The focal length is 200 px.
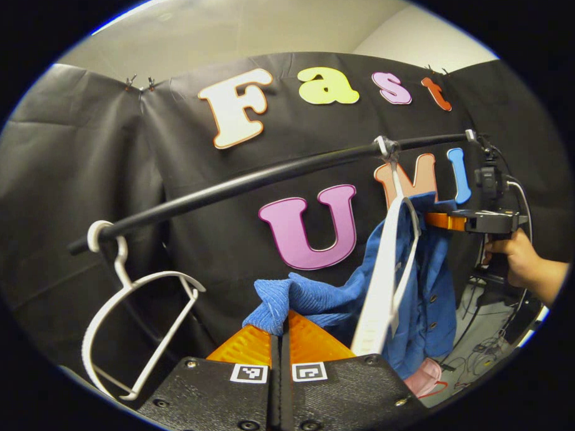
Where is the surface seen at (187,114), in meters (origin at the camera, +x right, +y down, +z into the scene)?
(-0.359, -0.422, 0.575)

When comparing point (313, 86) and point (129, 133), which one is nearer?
point (129, 133)

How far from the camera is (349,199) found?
0.616 metres

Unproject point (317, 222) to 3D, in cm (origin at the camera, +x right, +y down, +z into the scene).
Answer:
(9.4, 2.3, 62.4)

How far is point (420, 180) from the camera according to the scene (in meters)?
0.623

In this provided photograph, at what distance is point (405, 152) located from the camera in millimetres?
616

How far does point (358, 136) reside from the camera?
0.608m

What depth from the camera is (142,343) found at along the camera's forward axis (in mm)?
311

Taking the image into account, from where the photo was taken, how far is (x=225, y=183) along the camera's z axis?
18.4 centimetres

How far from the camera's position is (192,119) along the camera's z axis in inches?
22.77

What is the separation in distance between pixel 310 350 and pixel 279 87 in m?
0.797

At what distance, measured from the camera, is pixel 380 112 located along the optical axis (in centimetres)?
61.1

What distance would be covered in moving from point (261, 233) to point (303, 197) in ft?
0.605

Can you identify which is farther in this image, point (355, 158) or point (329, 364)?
point (355, 158)

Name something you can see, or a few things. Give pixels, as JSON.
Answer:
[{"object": "blue shirt", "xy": [340, 297]}]

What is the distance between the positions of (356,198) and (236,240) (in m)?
0.414

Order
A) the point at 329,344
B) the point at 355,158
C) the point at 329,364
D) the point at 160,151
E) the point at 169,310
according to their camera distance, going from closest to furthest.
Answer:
the point at 329,364
the point at 329,344
the point at 355,158
the point at 169,310
the point at 160,151

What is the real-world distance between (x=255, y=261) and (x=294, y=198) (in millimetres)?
256
